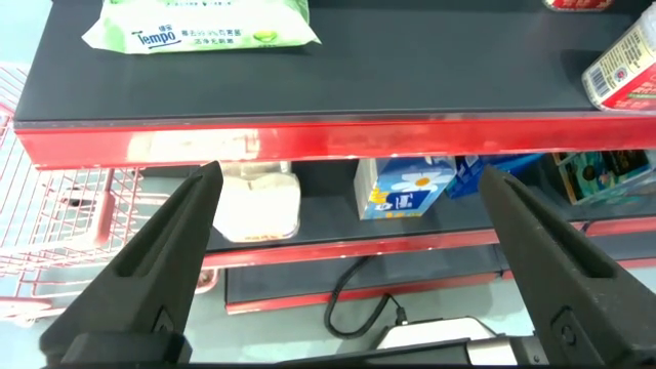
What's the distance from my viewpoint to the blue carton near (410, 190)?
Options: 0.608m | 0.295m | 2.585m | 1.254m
0.608m
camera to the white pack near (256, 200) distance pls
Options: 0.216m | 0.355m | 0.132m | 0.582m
0.582m
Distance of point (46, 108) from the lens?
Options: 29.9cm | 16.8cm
29.9cm
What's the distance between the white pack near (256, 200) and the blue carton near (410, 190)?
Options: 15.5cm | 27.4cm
27.4cm
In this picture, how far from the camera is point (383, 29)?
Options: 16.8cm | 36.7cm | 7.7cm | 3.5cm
36.7cm
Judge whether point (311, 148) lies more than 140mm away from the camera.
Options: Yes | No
Yes
